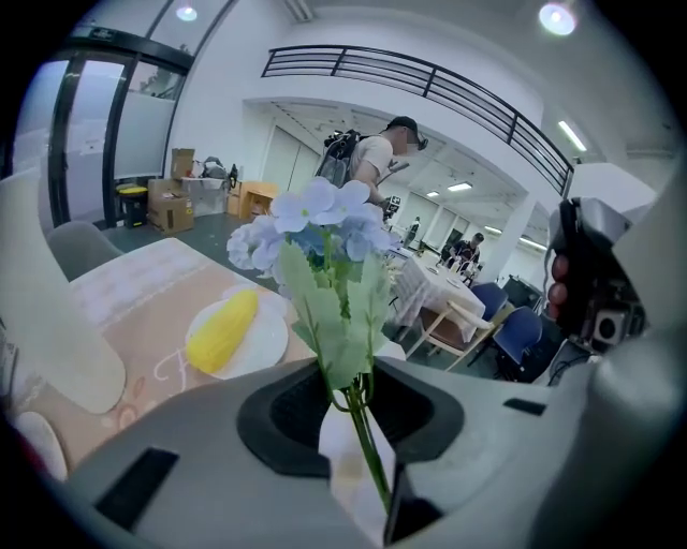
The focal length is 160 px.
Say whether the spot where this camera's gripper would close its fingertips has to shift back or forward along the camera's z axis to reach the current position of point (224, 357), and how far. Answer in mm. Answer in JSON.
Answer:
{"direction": "forward", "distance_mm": 63}

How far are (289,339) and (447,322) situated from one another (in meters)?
1.34

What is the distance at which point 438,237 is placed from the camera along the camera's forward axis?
4.97 metres

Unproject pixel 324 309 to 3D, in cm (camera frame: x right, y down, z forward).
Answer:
(-1.0, 1.6, 7.8)

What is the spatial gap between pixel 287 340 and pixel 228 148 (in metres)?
4.02

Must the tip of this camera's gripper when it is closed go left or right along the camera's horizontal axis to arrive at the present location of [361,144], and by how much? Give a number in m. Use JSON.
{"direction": "right", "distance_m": 0.073}

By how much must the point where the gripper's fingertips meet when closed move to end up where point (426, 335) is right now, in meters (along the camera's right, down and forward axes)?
(0.529, 0.343, 0.869)

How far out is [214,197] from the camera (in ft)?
7.91

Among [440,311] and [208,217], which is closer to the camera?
[440,311]

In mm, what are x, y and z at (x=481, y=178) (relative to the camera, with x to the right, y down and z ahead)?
(2812, -2029, 2468)

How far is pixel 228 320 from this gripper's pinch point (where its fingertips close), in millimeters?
204

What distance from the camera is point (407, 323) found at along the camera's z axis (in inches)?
48.64

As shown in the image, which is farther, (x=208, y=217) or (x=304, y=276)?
(x=208, y=217)

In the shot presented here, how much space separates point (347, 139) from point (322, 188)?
95.0 centimetres

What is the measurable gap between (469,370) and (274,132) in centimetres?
597.8

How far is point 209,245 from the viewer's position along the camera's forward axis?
68.99 inches

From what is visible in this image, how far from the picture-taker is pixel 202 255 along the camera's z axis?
0.34 metres

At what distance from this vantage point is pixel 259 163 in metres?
3.28

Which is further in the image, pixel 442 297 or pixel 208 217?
pixel 208 217

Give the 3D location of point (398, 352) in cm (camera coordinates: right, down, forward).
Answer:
(11.2, 16.4, 31.8)

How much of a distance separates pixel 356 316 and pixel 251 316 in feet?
0.81

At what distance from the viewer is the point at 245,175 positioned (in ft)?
10.11

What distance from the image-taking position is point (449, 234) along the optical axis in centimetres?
482.9

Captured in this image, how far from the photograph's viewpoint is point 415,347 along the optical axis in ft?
3.36

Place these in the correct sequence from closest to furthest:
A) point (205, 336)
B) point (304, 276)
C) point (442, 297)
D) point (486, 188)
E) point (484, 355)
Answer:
1. point (304, 276)
2. point (205, 336)
3. point (442, 297)
4. point (484, 355)
5. point (486, 188)

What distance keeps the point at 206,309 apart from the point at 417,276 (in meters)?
1.37

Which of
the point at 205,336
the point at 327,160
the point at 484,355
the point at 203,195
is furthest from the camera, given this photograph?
the point at 203,195
